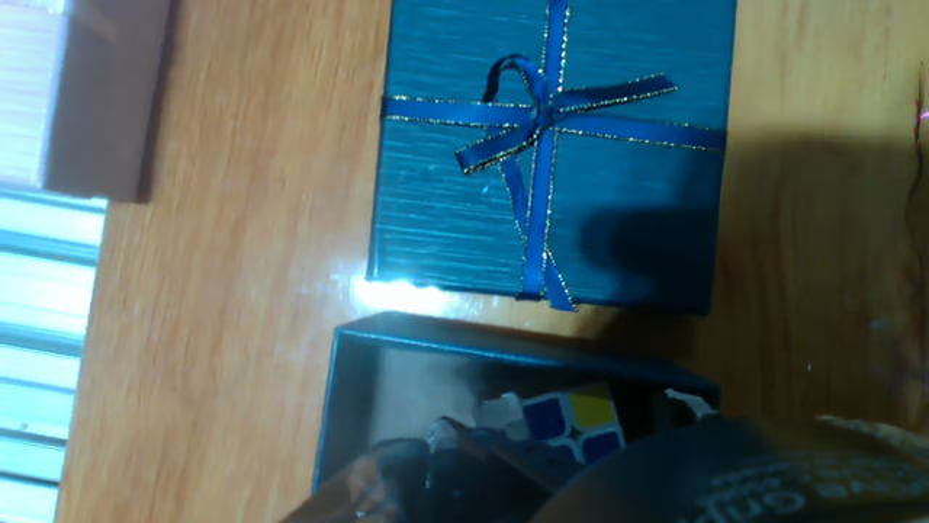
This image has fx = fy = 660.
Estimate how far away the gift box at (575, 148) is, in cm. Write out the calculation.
True size ≈ 14.8 cm
Opposite edges: (382, 133), (722, 160)
Size in pixels = √((722 − 382)² + (160 − 133)²) = 341 px
Depth = focal length × true size ÷ size in pixels = 660 × 14.8 ÷ 341 = 28.6 cm
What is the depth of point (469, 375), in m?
0.32
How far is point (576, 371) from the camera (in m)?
0.25
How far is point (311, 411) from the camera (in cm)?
32.0
